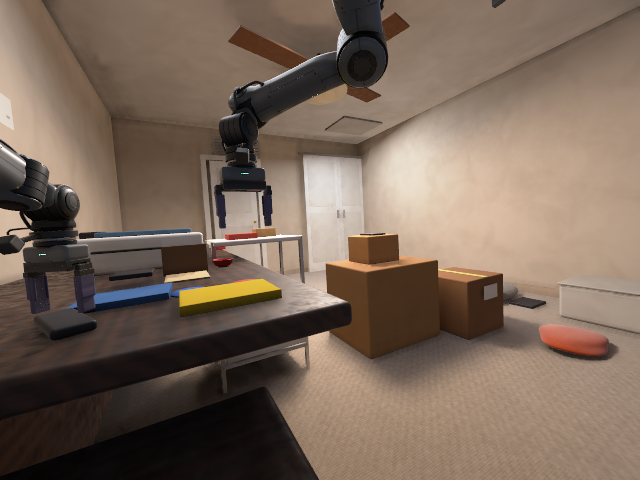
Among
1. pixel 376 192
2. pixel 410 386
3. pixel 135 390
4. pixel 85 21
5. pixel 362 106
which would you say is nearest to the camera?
pixel 410 386

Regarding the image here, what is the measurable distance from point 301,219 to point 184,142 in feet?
7.910

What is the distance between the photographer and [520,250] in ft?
10.652

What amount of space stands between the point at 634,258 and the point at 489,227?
1317 mm

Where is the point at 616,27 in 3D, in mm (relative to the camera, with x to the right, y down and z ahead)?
(2698, -1934, 2422)

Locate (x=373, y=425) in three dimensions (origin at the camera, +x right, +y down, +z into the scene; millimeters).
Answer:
(252, 873, 1253)

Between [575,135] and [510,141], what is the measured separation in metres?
0.614

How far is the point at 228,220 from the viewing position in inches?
179.25

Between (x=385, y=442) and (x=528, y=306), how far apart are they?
235.0 cm

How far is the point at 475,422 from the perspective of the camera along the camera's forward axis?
4.057 feet

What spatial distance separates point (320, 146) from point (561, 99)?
3.743 meters

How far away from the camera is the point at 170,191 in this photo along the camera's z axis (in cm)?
427.6

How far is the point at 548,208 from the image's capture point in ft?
9.743

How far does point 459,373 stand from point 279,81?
5.993ft

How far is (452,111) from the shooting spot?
388.2 centimetres

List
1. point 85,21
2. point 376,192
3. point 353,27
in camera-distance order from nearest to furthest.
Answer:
1. point 353,27
2. point 85,21
3. point 376,192

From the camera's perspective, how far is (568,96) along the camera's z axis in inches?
108.21

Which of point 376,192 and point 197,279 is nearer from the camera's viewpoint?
point 197,279

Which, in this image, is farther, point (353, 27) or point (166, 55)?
point (166, 55)

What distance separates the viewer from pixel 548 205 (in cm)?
296.8

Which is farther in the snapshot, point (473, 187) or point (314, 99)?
point (473, 187)

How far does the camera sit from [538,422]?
1216 mm

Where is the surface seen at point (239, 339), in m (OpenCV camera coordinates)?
(-0.156, 0.193, 0.515)
